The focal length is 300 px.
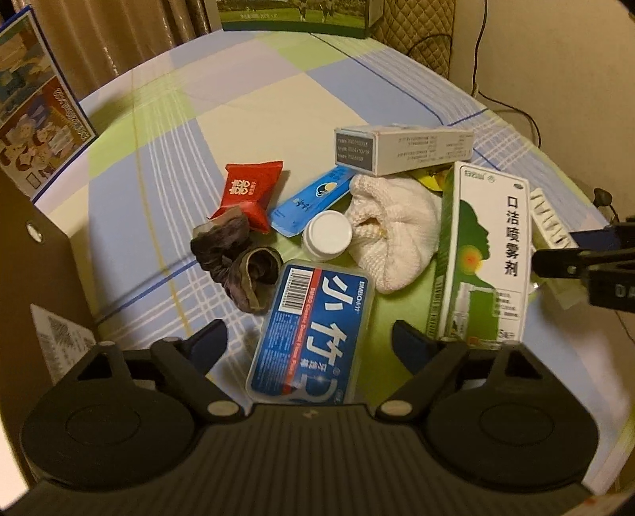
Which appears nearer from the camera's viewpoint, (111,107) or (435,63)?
(111,107)

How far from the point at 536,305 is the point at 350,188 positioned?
0.549 feet

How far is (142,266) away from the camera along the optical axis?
0.689ft

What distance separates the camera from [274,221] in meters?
0.217

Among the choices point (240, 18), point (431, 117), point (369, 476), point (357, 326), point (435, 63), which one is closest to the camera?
point (369, 476)

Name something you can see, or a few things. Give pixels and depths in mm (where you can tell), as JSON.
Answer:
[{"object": "red candy packet", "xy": [249, 190], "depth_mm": 206}, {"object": "grey-white carton", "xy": [404, 149], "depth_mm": 172}, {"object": "white-capped bottle", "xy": [327, 234], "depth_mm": 161}, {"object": "white knitted cloth", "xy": [392, 234], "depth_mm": 157}, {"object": "brown cardboard box", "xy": [40, 278]}, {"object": "blue sachet", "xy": [313, 200], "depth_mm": 220}]

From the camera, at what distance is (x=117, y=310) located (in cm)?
19.4

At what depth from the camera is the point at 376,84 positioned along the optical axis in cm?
30.3

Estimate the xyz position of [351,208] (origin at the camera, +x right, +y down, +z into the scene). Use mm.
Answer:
(25, -27, 183)

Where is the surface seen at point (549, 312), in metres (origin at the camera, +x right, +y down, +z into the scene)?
(0.183, 0.047, 0.169)

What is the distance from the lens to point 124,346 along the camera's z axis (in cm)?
18.1

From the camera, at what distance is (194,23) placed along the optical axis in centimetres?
94.6

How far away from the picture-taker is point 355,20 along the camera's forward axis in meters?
0.342

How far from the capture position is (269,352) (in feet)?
0.485

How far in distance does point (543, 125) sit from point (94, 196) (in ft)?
3.071

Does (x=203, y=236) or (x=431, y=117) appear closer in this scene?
(x=203, y=236)

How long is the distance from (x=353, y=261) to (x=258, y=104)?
21.0 cm

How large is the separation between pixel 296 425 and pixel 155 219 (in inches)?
8.98
